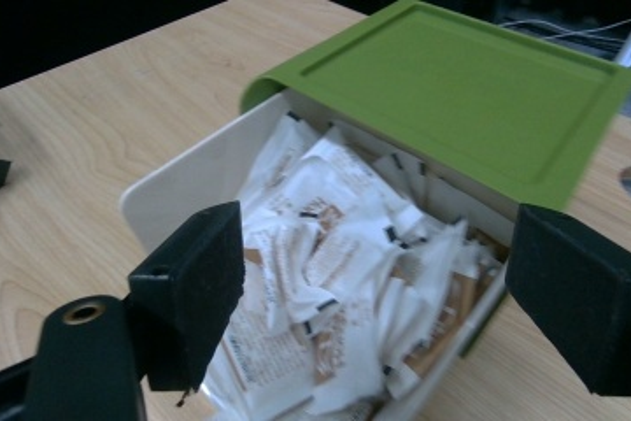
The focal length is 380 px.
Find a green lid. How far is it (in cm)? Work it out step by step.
Location: (495, 100)
Opposite edges: (313, 47), (597, 143)
Size in the image = sqrt((597 - 313)^2 + (143 - 47)^2) = 300 px
Real size ≈ 13.8 cm
Distance = focal length * real size / size in the image = 380 * 13.8 / 300 = 17.5 cm
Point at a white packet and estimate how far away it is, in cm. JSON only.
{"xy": [293, 137], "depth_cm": 20.3}
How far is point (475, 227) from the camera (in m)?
0.199
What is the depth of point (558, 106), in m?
0.173
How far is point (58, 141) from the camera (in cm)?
34.2
